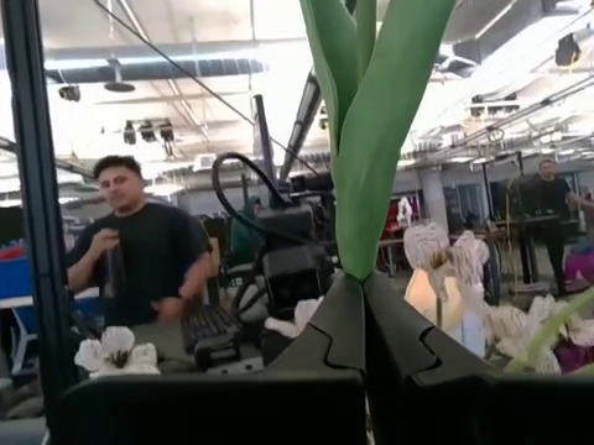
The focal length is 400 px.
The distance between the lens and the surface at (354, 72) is 0.11 m.
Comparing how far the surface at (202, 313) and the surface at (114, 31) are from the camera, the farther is the surface at (114, 31).
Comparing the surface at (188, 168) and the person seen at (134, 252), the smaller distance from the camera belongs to the person seen at (134, 252).
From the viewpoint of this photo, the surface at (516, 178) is 4.57 m away.
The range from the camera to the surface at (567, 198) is 4.34 m.
